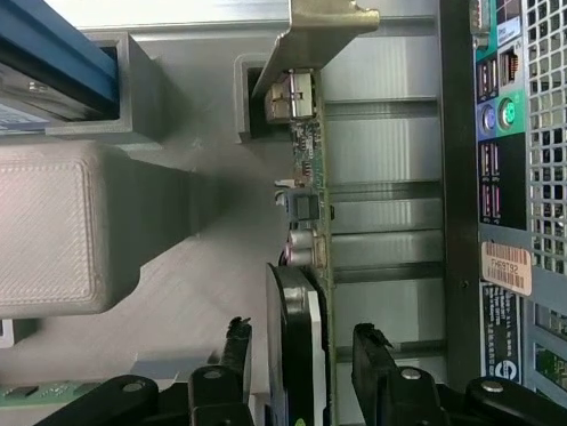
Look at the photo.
How far from the camera would you say the gpu at (298, 322) is in inches? Number only.
5
Looking at this photo, would you say the surface at (312, 54) is nearer to the camera than the surface at (224, 5)?
yes
What's the camera depth reading for the surface at (281, 133) in inches? Number only.
8
which is deeper the surface at (25, 70) or the surface at (544, 169)
surface at (544, 169)
Please give distance of the surface at (25, 70) from the gpu at (298, 322). (in inches) Number only.
4
distance from camera to the surface at (342, 322) in inches? Number only.
9
In this picture, how far from the camera is the surface at (204, 79) in inches? Number only.
8
Give me the direct distance from the surface at (204, 79) to the surface at (312, 54). (in inches) Number only.
4
